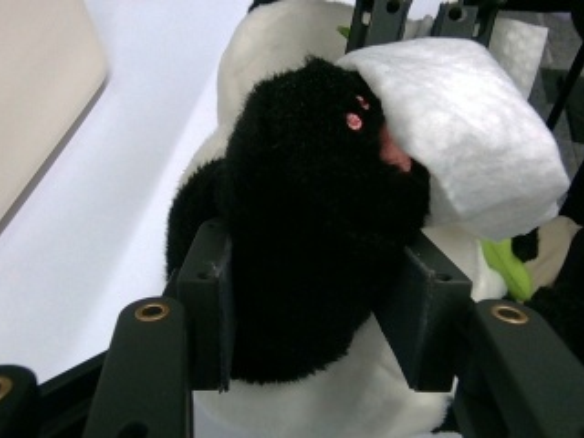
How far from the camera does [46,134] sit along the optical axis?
0.885ft

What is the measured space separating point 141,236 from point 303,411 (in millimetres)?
168

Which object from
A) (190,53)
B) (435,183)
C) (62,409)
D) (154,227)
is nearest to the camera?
(62,409)

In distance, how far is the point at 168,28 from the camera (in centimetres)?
36.8

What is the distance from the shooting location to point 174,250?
0.110m

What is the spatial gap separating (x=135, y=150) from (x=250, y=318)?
235 mm

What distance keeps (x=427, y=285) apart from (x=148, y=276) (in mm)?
198

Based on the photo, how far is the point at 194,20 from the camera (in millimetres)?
374

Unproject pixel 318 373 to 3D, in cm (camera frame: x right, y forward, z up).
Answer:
(0.8, 12.2, -4.7)

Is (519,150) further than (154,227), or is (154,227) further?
(154,227)

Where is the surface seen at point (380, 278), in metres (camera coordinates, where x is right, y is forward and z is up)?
(0.020, 0.092, -0.014)

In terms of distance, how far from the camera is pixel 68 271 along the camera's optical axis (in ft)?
0.779

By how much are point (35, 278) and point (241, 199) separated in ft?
0.698

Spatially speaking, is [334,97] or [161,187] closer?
[334,97]

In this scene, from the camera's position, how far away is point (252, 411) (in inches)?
4.99

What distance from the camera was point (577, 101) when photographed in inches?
50.08

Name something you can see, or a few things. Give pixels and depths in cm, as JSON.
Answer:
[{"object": "panda soft toy", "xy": [312, 238], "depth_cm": 8.7}, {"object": "folded white wet wipe", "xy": [468, 137], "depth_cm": 9.6}]

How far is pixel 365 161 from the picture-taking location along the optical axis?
83 millimetres
